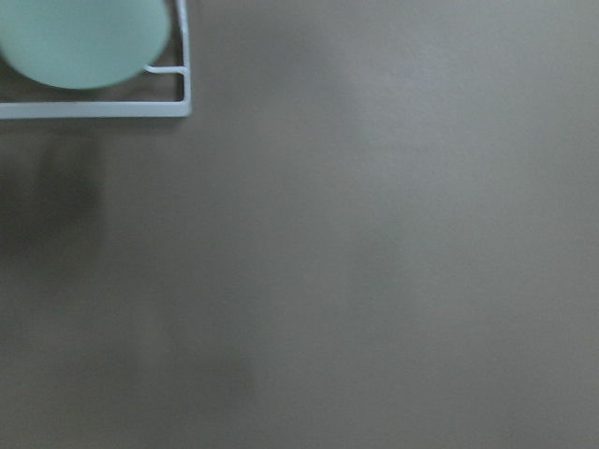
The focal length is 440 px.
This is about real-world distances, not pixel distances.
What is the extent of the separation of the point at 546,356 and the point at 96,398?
11.25 inches

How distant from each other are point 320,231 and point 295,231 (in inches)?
0.70

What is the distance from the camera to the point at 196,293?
0.909 ft

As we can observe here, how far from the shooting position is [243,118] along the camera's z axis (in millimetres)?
329

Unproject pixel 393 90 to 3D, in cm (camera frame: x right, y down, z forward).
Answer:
(7.7, -11.3, 36.0)

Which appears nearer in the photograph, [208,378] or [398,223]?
[208,378]

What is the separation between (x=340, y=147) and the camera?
33.2 centimetres

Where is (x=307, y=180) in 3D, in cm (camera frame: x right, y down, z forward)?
(0.5, -3.4, 31.8)

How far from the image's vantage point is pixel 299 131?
1.092 feet

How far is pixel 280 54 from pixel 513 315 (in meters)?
0.267

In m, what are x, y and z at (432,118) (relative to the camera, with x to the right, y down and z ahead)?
(0.108, -0.088, 0.354)

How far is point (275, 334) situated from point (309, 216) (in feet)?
0.278

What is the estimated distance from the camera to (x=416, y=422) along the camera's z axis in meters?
0.266

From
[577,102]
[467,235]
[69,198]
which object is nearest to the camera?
[69,198]

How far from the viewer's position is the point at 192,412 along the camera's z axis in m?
0.251

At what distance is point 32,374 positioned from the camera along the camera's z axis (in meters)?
0.249

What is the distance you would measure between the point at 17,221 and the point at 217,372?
0.533ft

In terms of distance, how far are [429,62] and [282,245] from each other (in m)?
0.214

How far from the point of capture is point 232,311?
275 millimetres

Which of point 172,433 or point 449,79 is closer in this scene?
point 172,433

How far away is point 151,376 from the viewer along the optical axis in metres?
0.256

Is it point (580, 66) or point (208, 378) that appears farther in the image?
point (580, 66)

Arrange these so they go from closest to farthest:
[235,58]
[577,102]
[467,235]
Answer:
[467,235]
[235,58]
[577,102]
